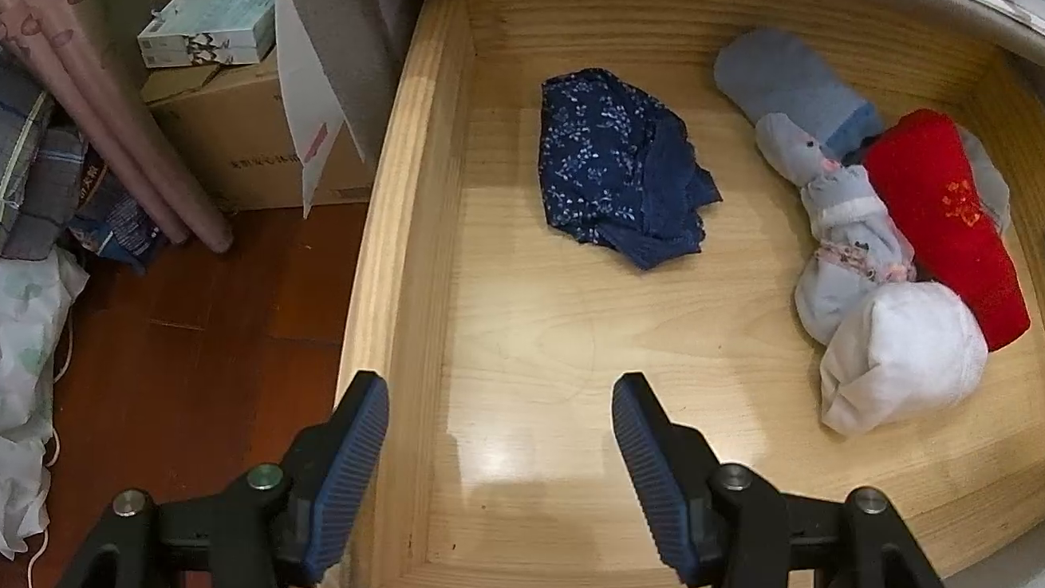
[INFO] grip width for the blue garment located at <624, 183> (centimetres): 8.1
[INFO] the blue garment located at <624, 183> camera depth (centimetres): 20.1
